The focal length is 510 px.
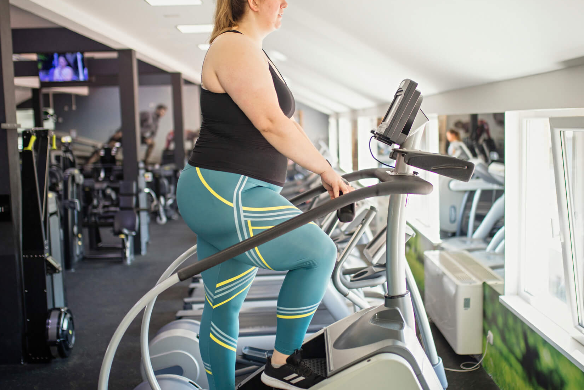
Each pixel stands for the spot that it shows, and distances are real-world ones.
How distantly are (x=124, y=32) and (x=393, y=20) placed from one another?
4524 millimetres

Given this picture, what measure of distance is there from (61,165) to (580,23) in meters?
8.41

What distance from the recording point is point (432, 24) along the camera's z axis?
94.4 inches

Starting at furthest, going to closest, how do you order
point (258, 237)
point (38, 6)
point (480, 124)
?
point (480, 124) > point (38, 6) > point (258, 237)

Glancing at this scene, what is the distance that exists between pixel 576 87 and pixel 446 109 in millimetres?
1752

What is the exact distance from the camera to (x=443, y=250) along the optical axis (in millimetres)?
4028

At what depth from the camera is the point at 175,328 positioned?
2961 mm

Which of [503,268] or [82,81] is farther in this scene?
[82,81]

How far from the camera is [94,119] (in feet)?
49.6

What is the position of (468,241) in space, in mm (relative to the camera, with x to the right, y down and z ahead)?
(1934, 509, 5542)

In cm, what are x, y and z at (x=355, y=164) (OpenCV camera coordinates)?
(118, -56, 942)

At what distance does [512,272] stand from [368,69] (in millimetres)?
2215

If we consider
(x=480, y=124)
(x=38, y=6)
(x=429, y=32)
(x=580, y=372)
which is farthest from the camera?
(x=480, y=124)

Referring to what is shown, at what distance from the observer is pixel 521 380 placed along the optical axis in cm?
256

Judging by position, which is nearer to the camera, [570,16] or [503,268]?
[570,16]

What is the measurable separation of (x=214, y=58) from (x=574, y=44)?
1288mm

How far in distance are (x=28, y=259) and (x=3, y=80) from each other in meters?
1.22

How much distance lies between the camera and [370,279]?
254 cm

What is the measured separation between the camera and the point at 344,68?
500cm

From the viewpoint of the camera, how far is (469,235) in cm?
572

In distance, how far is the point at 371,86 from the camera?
17.0 feet

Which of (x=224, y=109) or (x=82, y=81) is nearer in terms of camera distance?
(x=224, y=109)

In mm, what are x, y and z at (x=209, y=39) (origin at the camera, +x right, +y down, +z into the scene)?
(-281, -527, 1739)
